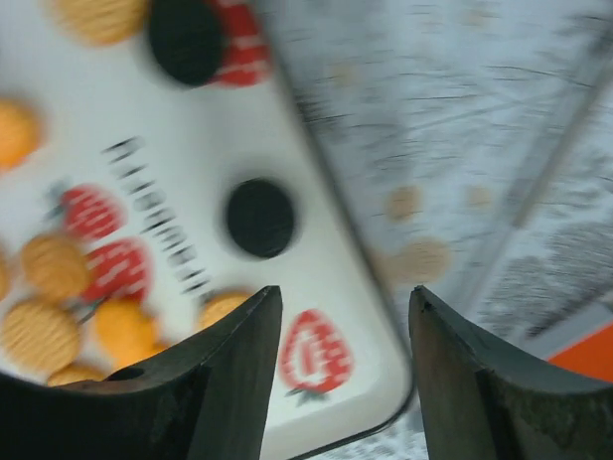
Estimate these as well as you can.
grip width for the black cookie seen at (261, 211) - 3.8cm.
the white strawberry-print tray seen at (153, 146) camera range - 23.8cm.
